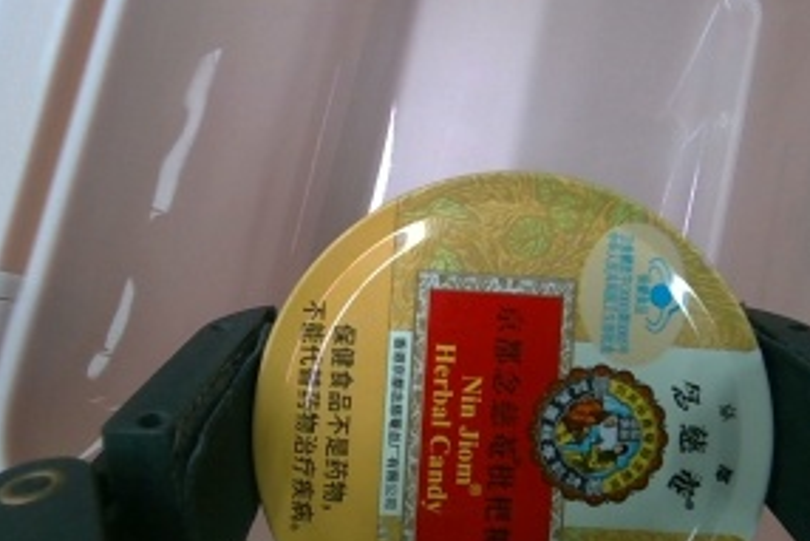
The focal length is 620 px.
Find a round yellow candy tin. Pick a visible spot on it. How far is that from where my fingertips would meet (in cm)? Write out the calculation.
Where the fingertips would meet: at (486, 349), depth ~ 11.4 cm
Round yellow candy tin: at (514, 412), depth ~ 7.6 cm
Forward = object depth - fingertip depth = 7.6 - 11.4 = -3.8 cm
Right of the fingertips ~ 0.0 cm
Down from the fingertips ~ 0.5 cm
Distance = sqrt(forward**2 + right**2 + down**2) = sqrt((-3.8)**2 + 0.0**2 + 0.5**2) = 3.8 cm
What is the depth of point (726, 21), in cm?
22.7
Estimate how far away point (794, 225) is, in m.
0.217
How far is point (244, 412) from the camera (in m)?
0.080
